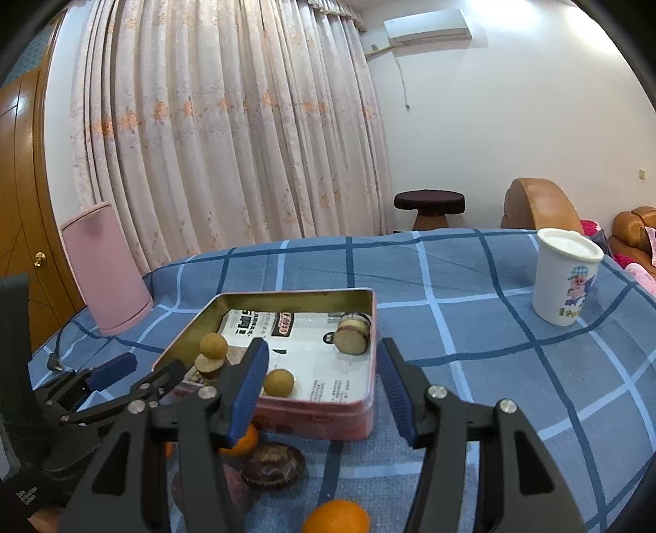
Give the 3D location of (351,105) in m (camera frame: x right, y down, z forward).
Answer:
(0.267, -1.497, 1.752)

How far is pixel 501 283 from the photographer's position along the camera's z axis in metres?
0.285

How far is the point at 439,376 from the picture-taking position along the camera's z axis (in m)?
0.192

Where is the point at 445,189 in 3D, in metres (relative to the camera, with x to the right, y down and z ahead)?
(1.225, -0.890, 2.120)

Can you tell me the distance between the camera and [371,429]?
16.1 centimetres

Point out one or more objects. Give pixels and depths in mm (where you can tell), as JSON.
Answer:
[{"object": "white paper cup", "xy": [565, 279]}, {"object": "brown sofa", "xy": [540, 204]}, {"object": "stool", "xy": [429, 204], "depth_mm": 1755}, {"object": "dark brown round fruit", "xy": [272, 465], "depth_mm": 124}]

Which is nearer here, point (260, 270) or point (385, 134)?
point (260, 270)

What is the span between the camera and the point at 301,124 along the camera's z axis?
4.596 ft

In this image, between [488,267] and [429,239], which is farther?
[429,239]

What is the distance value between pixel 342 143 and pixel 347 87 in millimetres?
552

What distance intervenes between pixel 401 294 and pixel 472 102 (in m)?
2.366

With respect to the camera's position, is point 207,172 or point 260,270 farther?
point 207,172

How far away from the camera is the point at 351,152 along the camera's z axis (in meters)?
1.900

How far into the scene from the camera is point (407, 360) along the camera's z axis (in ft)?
0.721

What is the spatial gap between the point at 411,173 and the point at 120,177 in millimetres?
2386

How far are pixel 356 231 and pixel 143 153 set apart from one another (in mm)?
1719

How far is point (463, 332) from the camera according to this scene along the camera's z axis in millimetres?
235

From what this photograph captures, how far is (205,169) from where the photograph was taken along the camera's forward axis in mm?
1062
